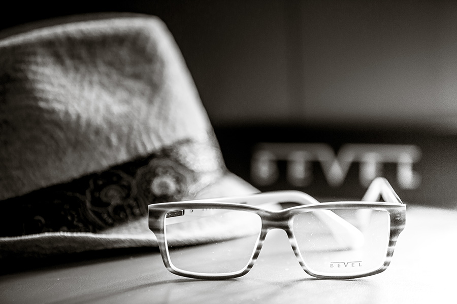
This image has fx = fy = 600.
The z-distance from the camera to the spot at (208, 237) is 15.2 in.
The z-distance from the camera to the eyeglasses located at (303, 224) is 13.8 in.
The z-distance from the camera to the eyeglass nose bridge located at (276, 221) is 13.3 in.
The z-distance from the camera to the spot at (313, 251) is 13.7 in.
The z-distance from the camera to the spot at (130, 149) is 16.0 in.
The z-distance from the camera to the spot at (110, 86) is 17.1 in.
